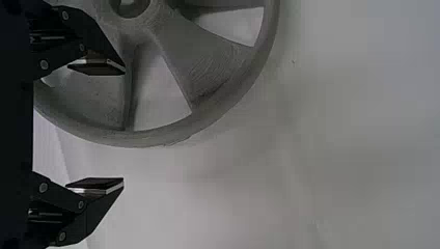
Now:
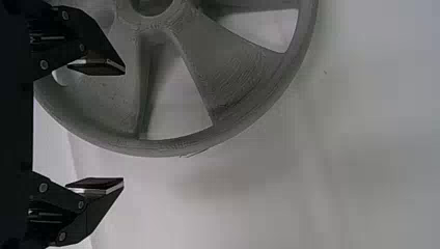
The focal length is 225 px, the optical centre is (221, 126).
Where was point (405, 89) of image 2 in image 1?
[362, 74]
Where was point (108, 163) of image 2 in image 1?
[97, 158]
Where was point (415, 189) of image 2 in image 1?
[377, 162]
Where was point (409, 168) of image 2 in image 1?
[370, 144]
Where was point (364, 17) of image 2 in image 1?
[324, 11]
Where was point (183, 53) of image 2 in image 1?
[162, 51]
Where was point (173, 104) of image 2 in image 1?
[156, 99]
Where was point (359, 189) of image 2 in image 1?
[328, 165]
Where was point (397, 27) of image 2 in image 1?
[353, 19]
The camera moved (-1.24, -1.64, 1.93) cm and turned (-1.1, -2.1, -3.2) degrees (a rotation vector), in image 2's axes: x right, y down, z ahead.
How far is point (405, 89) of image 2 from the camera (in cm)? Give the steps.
In image 1: (362, 74)
Lens distortion: small
Without the rotation = (362, 74) rotated by (1.1, 2.1, 3.2) degrees = (377, 77)
Shift in x = 377 - 405 = -28 px
Pixels from centre = 377 - 221 = 156 px
Depth = (focal length * move right - pixels from centre * move ahead) / shift = (225 * (-1.24) - 156 * 1.93) / (-28) = (-279 - 301.08) / (-28) = -580.08 / (-28) = 20.7 cm
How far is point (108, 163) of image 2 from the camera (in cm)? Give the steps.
In image 1: (97, 158)
Lens distortion: small
Without the rotation = (97, 158) rotated by (1.1, 2.1, 3.2) degrees = (106, 146)
Shift in y = 146 - 163 = -17 px
Pixels from centre = 146 - 126 = 20 px
Depth = (focal length * move down - pixels from centre * move ahead) / shift = (225 * (-1.64) - 20 * 1.93) / (-17) = (-369 - 38.6) / (-17) = -407.6 / (-17) = 24.0 cm
